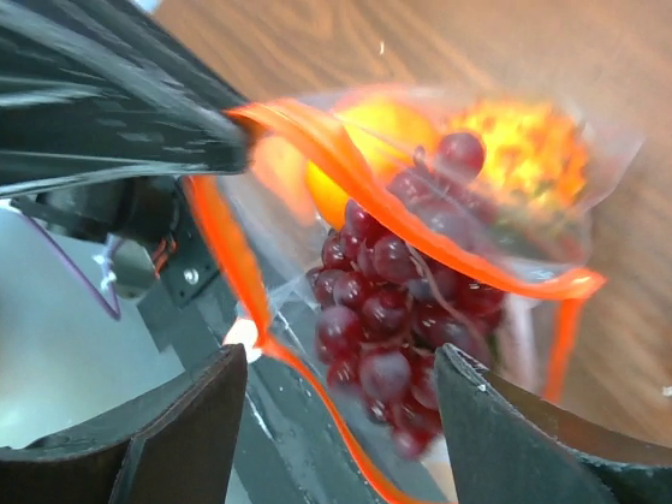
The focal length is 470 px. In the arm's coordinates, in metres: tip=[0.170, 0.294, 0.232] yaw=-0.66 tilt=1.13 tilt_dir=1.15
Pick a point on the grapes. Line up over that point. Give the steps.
Grapes: pixel (386, 318)
Spot straight below the gripper: (479, 374)
Offset right in the image ≈ -0.001 m
Offset up in the image ≈ 0.017 m
Image right, in the arm's axes = (cos(yaw), sin(yaw)) = (cos(-0.66), sin(-0.66)) = (0.790, -0.613)
Image up, in the arm's axes = (-sin(yaw), cos(yaw)) = (0.613, 0.790)
Move = offset right × image right + offset up × image up = -0.001 × (0.790, -0.613) + 0.017 × (0.613, 0.790) = (0.010, 0.014) m
Target = tip + move = (0.170, 0.294) + (0.010, 0.014) = (0.180, 0.308) m
Distance to move = √(0.010² + 0.014²) = 0.017 m
Lined up before the move (within 0.02 m)? 0.017 < 0.02, so yes
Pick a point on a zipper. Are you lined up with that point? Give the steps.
Zipper: pixel (308, 138)
Spot straight below the gripper: (479, 374)
Offset right in the image ≈ 0.012 m (measured parallel to the ground, though from here the point appears left of the landing spot)
Offset up in the image ≈ 0.050 m
Image right, in the arm's axes = (cos(yaw), sin(yaw)) = (cos(-0.66), sin(-0.66)) = (0.790, -0.613)
Image up, in the arm's axes = (-sin(yaw), cos(yaw)) = (0.613, 0.790)
Move = offset right × image right + offset up × image up = 0.012 × (0.790, -0.613) + 0.050 × (0.613, 0.790) = (0.040, 0.032) m
Target = tip + move = (0.170, 0.294) + (0.040, 0.032) = (0.210, 0.326) m
Distance to move = √(0.040² + 0.032²) = 0.051 m
Lined up (within 0.02 m)? 0.051 ≥ 0.02, so no
